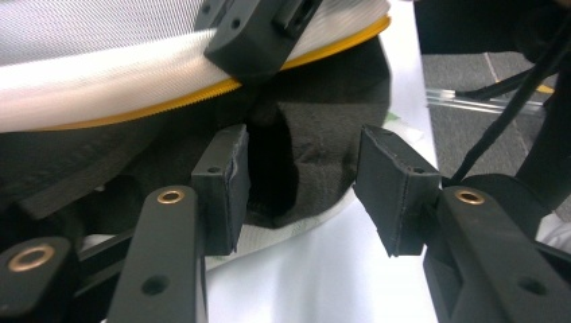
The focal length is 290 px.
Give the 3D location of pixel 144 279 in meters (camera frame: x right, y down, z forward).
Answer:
(-0.024, 0.020, 0.049)

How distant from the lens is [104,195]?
129mm

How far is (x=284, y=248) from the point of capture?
0.157 meters

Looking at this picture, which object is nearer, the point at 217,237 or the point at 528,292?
the point at 528,292

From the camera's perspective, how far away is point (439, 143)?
1060 millimetres

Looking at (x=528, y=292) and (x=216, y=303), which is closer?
(x=528, y=292)

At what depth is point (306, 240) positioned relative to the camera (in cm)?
16.0

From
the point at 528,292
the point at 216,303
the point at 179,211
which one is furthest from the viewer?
the point at 216,303

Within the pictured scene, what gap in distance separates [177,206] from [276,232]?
0.095 m

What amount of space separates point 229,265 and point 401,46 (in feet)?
0.801

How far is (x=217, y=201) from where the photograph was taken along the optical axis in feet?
0.256

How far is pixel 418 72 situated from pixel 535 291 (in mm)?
239

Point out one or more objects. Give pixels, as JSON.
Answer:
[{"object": "dark garment", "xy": [317, 155]}]

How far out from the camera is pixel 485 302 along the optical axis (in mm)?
48

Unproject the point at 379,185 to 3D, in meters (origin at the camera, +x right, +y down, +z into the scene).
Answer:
(0.028, 0.007, 0.089)

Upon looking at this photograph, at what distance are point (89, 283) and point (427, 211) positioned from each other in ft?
0.257

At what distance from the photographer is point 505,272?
0.049 metres

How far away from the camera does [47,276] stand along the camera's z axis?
51mm
